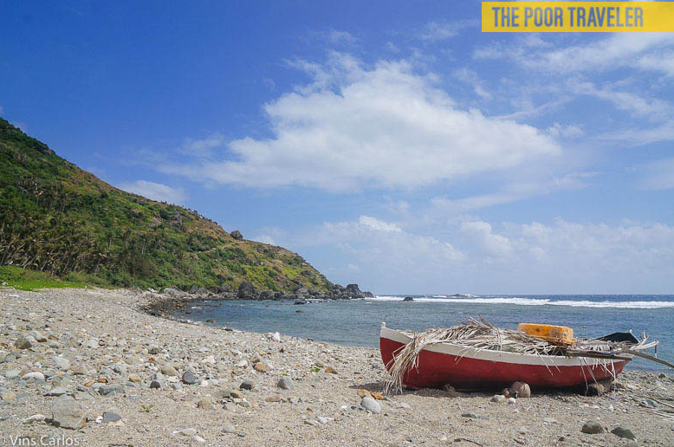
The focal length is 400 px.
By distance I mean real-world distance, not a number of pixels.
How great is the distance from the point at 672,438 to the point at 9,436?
10.4 metres

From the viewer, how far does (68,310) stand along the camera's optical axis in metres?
17.4

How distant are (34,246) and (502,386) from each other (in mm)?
50015

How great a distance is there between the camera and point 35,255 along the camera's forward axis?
144 feet

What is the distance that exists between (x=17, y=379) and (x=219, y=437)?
3.81 metres

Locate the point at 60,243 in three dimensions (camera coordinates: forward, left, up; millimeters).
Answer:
(47386, 33056, -2466)

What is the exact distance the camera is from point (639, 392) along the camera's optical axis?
37.7 feet

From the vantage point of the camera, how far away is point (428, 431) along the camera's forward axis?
668 centimetres

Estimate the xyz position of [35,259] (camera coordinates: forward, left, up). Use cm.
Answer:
(4375, 3330, -400)

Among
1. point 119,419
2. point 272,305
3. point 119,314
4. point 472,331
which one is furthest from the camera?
point 272,305

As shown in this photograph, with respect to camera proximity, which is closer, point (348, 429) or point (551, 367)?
point (348, 429)

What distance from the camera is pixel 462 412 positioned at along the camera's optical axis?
26.5ft

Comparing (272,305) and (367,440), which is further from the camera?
(272,305)

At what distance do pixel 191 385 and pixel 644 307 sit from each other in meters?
83.3

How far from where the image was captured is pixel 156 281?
72198 mm

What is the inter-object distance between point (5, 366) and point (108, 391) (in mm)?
2272

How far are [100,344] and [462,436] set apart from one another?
922 cm

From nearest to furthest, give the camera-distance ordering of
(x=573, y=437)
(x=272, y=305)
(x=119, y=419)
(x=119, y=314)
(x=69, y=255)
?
(x=119, y=419), (x=573, y=437), (x=119, y=314), (x=69, y=255), (x=272, y=305)

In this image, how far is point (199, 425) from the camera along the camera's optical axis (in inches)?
227

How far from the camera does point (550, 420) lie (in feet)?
26.0

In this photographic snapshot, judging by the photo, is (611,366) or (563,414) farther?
(611,366)

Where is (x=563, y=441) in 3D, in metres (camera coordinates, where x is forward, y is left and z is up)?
(6.61, -3.77, -3.63)

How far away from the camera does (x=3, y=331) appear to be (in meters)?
9.82
